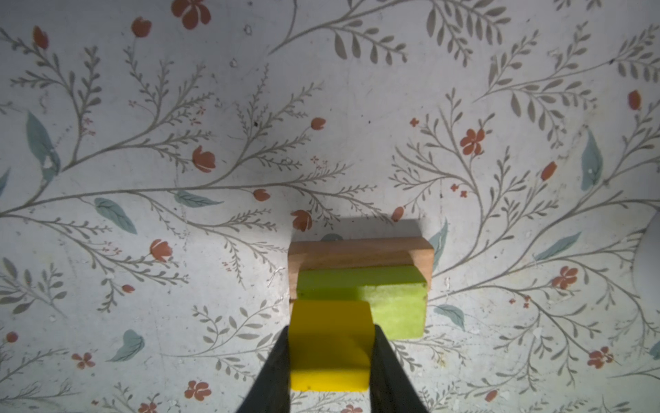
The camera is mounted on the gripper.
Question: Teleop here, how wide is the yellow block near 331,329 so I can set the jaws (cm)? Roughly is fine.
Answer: 3

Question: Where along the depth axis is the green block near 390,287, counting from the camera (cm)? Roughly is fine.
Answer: 11

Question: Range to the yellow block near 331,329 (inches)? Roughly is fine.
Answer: 3

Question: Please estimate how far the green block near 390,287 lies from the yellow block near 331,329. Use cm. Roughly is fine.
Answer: 4

